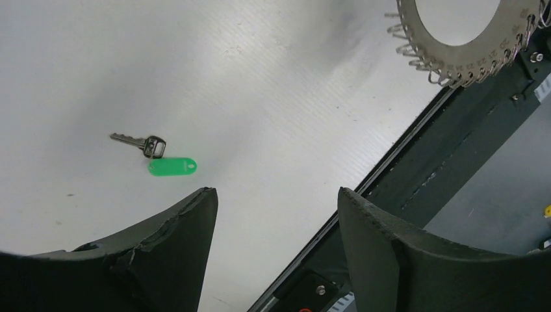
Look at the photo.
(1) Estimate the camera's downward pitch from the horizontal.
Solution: roughly 66 degrees
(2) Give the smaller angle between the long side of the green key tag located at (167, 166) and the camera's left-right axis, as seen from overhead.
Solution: roughly 7 degrees
